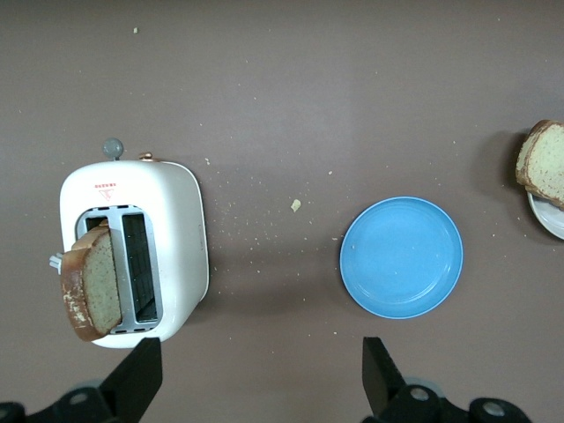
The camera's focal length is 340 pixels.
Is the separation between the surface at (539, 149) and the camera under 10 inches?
no

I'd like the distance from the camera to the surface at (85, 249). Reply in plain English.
Looking through the camera, the surface at (85, 249) is about 13.2 inches away.

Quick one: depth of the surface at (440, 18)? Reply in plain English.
The image puts the surface at (440, 18) at a depth of 20.6 inches.

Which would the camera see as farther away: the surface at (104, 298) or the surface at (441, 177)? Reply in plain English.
In this photo, of the surface at (104, 298) and the surface at (441, 177), the more distant one is the surface at (441, 177).

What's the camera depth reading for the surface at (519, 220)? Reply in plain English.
The depth of the surface at (519, 220) is 22.1 inches.

